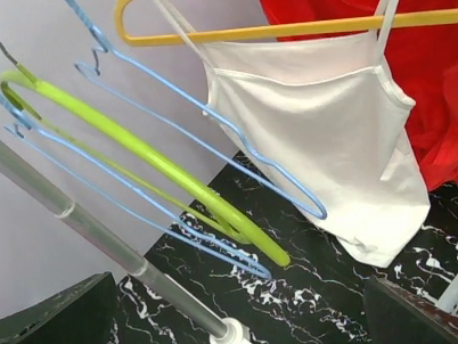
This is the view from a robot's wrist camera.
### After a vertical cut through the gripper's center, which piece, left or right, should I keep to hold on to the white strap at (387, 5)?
right

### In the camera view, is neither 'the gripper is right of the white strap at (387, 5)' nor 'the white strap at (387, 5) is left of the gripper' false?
no

